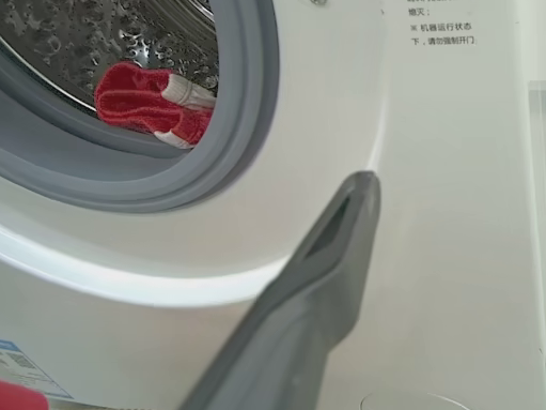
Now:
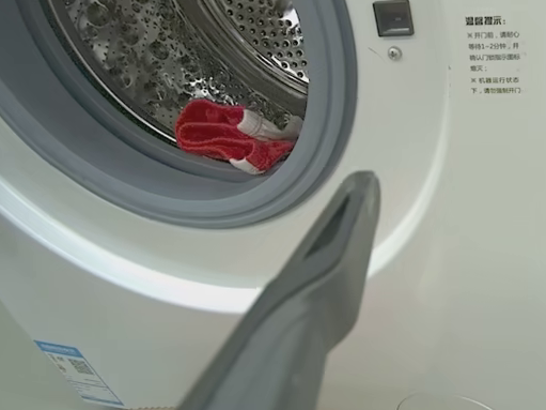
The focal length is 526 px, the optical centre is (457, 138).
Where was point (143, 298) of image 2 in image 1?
[70, 290]
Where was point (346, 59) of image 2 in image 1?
[259, 5]
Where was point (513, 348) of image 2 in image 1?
[483, 342]
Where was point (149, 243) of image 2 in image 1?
[71, 230]
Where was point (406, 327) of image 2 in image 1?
[361, 320]
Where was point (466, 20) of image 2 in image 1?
out of view
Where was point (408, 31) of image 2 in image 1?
out of view
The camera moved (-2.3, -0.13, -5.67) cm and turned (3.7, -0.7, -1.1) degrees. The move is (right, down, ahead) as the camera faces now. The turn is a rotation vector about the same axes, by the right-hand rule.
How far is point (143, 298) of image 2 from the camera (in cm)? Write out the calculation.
Match in image 1: (70, 290)
Lens distortion: too large to triangulate
Depth ≈ 43.9 cm
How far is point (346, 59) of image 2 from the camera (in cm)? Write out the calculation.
Match in image 1: (259, 5)
Lens distortion: small
Corrected for the turn = (259, 5) rotated by (-3.7, 0.7, 1.1) degrees = (271, 37)
Parallax in x = 271 - 346 = -75 px
Pixels from centre = 271 - 457 = -186 px
Depth = (focal length * move right - pixels from centre * move ahead) / parallax = (526 * (-2.3) - (-186) * (-5.67)) / (-75) = (-1209.8 - 1054.62) / (-75) = -2264.42 / (-75) = 30.2 cm
